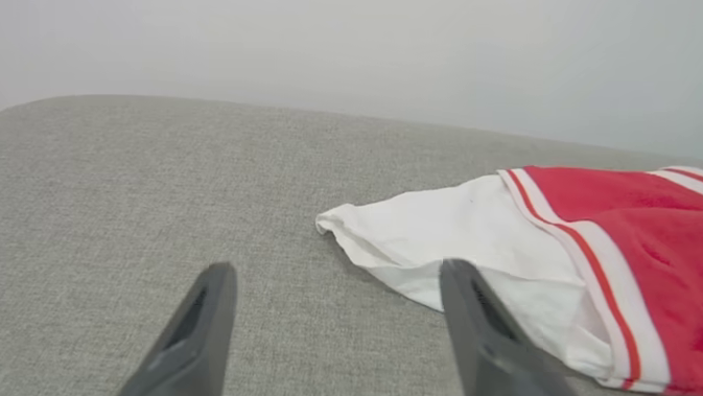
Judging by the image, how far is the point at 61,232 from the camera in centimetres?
26.7

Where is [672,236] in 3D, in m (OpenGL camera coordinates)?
(0.147, -0.018, -0.238)

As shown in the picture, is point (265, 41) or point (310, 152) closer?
point (310, 152)

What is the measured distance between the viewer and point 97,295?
0.231m

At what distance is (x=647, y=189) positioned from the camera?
0.283 m

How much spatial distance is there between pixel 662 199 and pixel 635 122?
0.331 meters

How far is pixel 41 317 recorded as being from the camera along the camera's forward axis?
22.0 cm

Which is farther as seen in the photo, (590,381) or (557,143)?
(557,143)

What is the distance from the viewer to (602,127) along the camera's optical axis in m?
0.569

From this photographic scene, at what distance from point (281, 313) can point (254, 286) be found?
0.021 metres

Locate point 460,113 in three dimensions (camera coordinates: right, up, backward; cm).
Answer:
(12.0, 9.4, -57.6)

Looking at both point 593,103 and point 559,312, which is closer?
point 559,312

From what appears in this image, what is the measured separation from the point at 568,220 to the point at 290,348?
155 mm

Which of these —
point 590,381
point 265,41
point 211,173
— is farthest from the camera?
point 265,41

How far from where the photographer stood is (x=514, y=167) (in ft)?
1.135

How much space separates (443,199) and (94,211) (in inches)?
7.63

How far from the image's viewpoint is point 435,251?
0.819 ft

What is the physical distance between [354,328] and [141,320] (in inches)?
3.63

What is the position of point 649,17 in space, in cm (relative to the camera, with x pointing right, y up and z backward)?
(28.4, 17.3, -49.3)

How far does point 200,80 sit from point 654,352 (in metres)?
0.520

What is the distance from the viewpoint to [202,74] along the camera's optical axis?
0.578m

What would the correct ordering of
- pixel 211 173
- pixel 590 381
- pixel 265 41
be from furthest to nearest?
pixel 265 41, pixel 211 173, pixel 590 381

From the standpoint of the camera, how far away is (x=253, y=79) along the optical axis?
577 mm
